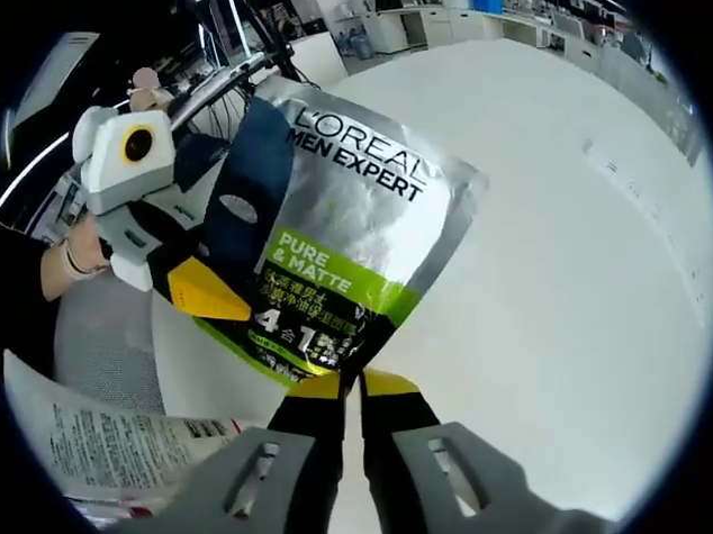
Point (487, 382) vs point (226, 182), which is nearer the lens?
=> point (226, 182)
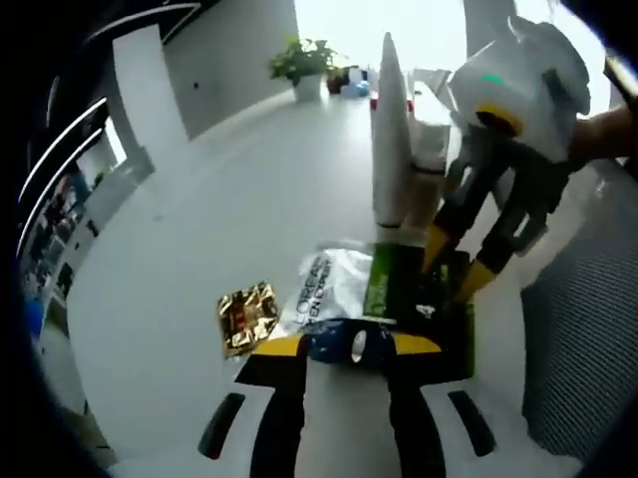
Point (332, 337) vs point (327, 117), which is nearer the lens?
=> point (332, 337)
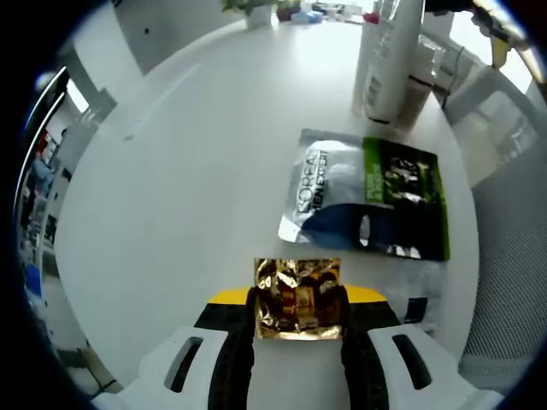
Point (373, 322) vs point (176, 86), which is nearer the lens?
=> point (373, 322)
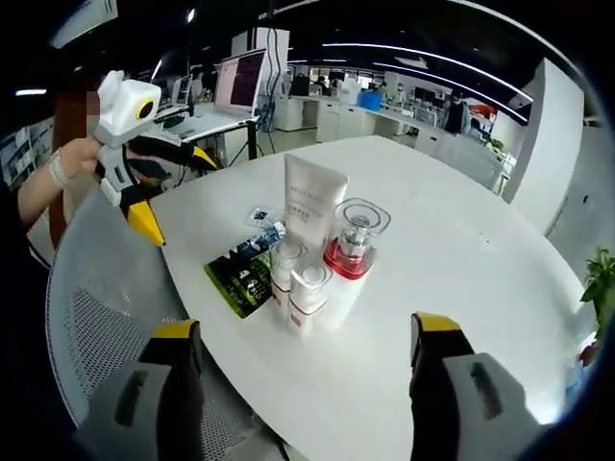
Point (234, 390) vs point (335, 181), which is nearer the lens?
=> point (335, 181)
